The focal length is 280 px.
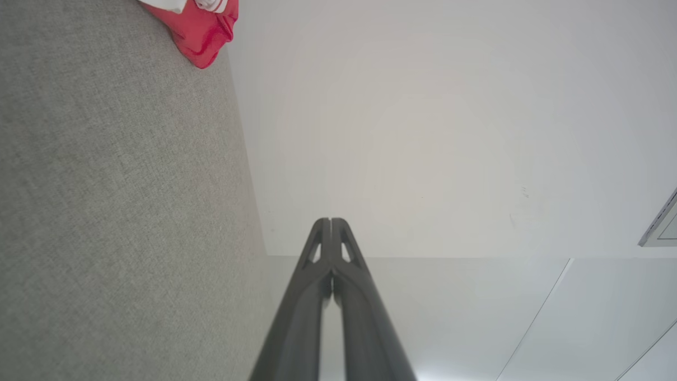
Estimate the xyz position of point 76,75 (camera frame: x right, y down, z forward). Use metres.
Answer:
(-0.133, -0.058, 0.130)

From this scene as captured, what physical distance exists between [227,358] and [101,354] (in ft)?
0.612

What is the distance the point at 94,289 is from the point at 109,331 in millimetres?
30

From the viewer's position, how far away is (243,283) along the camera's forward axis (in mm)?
363

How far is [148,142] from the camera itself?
0.181m

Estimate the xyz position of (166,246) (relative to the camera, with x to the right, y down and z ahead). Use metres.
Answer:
(-0.128, 0.042, 0.202)

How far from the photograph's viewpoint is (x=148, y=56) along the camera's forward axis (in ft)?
0.589

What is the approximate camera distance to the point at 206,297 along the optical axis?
0.261 m

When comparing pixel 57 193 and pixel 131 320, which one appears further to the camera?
pixel 131 320

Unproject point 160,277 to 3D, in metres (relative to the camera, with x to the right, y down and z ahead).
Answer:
(-0.129, 0.063, 0.196)

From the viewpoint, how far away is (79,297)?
0.136 metres

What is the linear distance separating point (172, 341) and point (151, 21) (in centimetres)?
23.9

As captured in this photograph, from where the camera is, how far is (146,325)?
0.185 m

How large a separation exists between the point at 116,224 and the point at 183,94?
120 mm

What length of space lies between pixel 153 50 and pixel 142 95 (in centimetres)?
3.7

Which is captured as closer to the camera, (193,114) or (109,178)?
(109,178)

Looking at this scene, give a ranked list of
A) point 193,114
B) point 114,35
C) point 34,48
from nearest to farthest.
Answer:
1. point 34,48
2. point 114,35
3. point 193,114

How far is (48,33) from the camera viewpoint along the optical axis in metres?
0.114

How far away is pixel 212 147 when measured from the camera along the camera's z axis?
27.3 centimetres

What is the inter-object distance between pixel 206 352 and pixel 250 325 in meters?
0.128

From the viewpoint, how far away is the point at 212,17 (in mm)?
211

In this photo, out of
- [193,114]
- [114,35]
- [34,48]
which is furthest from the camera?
[193,114]

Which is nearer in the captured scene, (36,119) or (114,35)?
(36,119)
